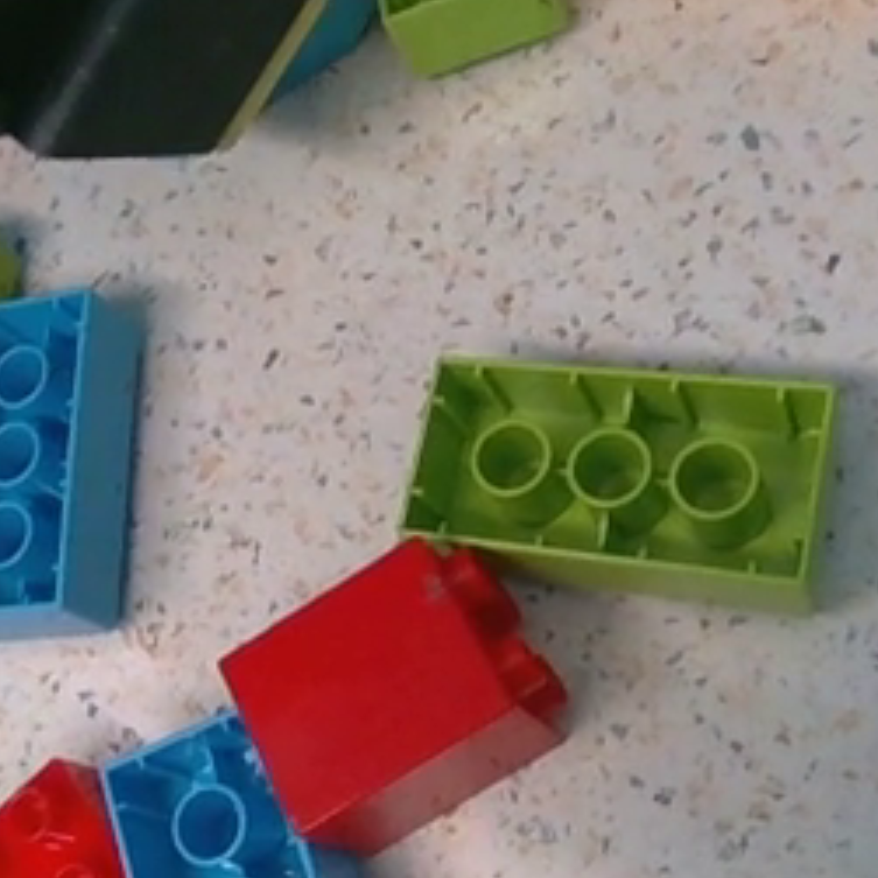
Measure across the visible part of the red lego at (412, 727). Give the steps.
Actual size ≈ 3.9 cm
Edge pixels: (330, 592), (457, 801)
Apparent size = √((457 − 330)² + (801 − 592)²) = 245 px
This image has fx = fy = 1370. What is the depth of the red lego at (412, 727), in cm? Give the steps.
Depth = focal length × actual size ÷ apparent size = 1370 × 3.9 ÷ 245 = 21.8 cm
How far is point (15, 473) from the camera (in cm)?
26.3
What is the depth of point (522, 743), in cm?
21.1
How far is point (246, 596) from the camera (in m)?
0.254
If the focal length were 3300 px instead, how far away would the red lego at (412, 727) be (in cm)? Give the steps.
Depth = focal length × actual size ÷ apparent size = 3300 × 3.9 ÷ 245 = 52.5 cm
